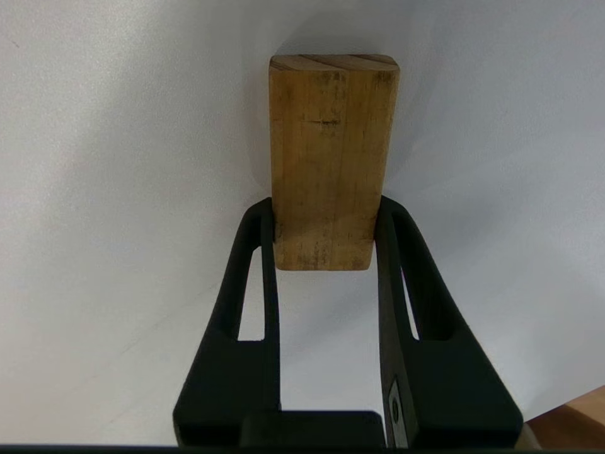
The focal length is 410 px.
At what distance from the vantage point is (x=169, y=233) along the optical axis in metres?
0.197

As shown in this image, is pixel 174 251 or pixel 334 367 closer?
pixel 174 251

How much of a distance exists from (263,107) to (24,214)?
4.86 inches

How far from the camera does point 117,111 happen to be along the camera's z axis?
0.163m

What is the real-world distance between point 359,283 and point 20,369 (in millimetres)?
212

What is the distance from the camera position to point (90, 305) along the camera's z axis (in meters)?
0.216

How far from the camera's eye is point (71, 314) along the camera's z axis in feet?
0.717

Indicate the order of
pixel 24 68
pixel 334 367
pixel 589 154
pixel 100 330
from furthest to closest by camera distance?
pixel 334 367 > pixel 100 330 > pixel 589 154 > pixel 24 68

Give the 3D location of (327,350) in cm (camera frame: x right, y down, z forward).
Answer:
(1.5, 7.5, 24.9)

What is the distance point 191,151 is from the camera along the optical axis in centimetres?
17.5

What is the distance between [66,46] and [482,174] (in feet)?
0.600

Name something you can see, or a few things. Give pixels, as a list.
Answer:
- slab (329, 164)

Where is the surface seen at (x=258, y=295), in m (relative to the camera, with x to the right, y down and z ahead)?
(-0.024, 0.037, 0.220)

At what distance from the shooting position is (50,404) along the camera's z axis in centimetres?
25.9

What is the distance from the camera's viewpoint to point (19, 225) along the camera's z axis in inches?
7.35

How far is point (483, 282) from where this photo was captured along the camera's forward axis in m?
0.229

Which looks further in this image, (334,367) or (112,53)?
(334,367)

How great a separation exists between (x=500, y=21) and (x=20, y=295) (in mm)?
256
